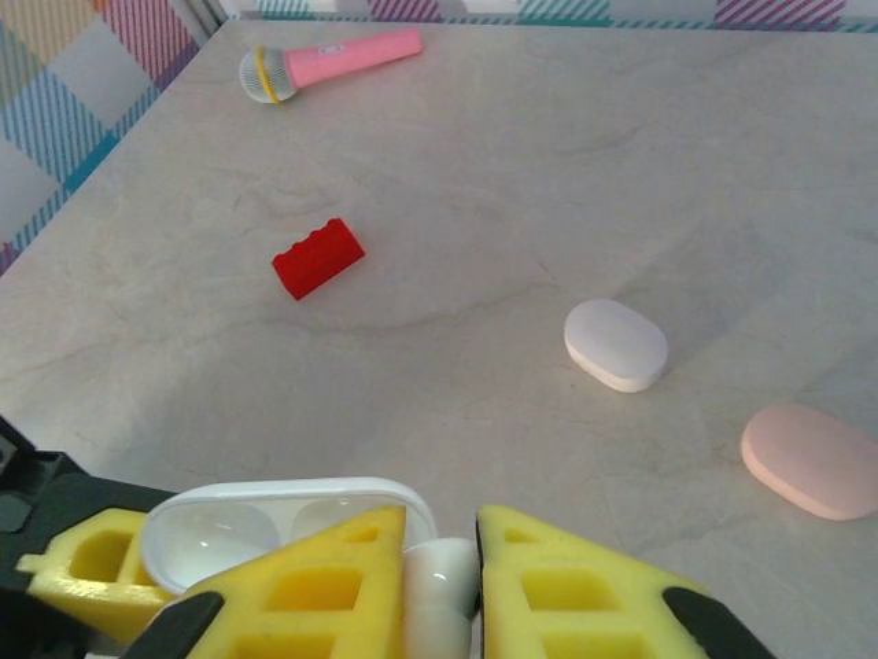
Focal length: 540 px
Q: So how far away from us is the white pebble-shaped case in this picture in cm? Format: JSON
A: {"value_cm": 30}
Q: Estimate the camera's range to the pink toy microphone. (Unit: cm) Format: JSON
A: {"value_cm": 51}
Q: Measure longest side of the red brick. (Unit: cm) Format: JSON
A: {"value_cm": 6}
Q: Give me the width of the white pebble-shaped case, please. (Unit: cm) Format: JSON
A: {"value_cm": 6}
